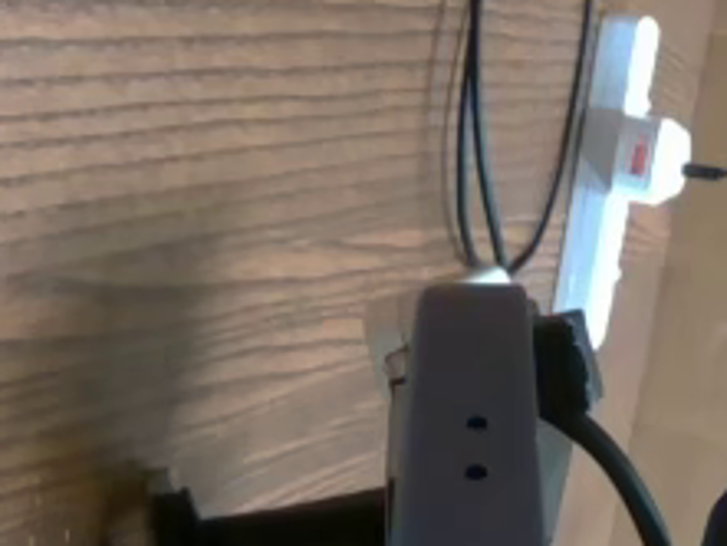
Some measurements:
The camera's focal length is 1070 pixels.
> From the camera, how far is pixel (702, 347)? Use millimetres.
1007 mm
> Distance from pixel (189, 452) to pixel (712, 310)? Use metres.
0.786 m
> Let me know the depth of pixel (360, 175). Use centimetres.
37.8 cm
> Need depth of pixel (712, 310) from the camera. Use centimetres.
100.0 cm
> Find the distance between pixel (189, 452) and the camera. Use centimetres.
31.5 cm
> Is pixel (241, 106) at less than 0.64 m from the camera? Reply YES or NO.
YES
